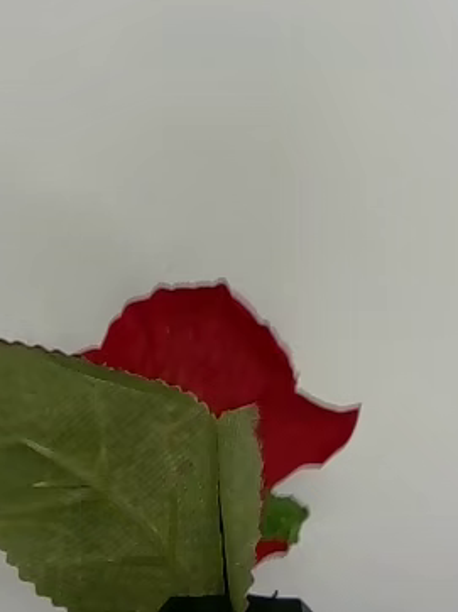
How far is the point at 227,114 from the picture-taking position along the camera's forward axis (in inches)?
10.92

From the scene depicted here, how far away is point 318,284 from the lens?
285 mm

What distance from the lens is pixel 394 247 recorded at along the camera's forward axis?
0.30 metres

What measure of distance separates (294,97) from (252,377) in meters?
0.13

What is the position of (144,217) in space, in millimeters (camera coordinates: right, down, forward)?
(-33, -35, 262)

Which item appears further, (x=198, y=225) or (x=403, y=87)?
(x=403, y=87)

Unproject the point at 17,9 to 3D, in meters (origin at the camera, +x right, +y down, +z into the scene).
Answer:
(-0.081, -0.115, 0.252)

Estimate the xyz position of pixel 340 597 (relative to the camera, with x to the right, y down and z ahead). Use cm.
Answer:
(4.6, 12.0, 27.5)

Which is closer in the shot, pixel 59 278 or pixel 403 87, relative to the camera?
pixel 59 278

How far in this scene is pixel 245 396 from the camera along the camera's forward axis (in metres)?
0.25

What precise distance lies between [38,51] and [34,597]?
202 mm

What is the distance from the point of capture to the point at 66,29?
258 millimetres

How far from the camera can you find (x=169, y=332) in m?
0.25

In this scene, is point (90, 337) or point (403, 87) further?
point (403, 87)

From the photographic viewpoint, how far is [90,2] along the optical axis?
0.860 ft

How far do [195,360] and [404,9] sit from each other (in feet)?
0.66

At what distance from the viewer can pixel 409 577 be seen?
0.939 ft

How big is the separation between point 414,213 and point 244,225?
85mm

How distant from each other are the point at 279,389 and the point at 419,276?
3.58 inches

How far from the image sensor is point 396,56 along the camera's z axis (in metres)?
0.31

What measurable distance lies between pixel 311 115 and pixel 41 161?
0.390 feet
